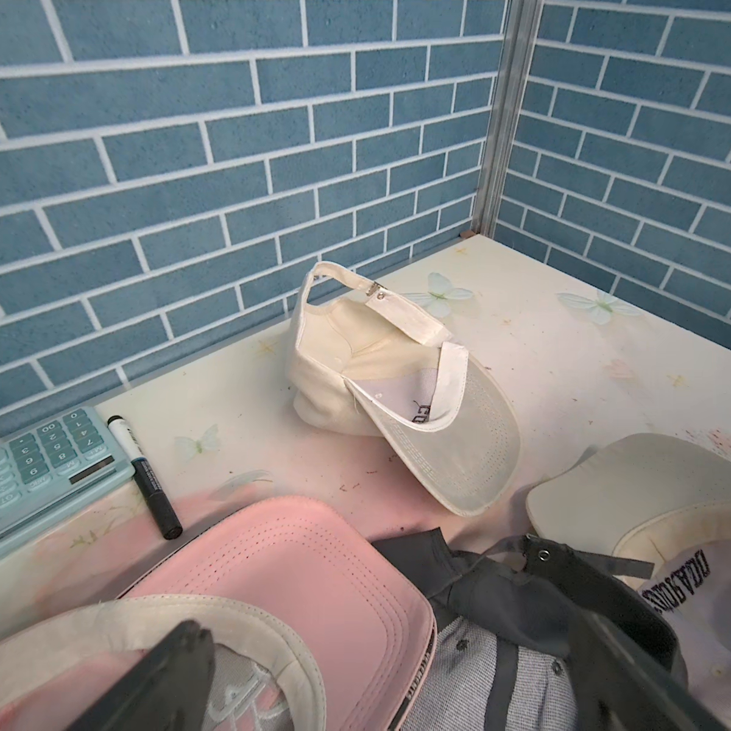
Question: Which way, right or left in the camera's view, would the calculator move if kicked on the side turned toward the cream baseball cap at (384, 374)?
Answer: left

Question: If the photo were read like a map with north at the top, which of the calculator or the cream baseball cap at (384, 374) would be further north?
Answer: the cream baseball cap

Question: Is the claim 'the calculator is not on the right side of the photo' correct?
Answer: yes

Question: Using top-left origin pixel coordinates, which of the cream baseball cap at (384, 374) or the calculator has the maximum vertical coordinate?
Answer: the calculator

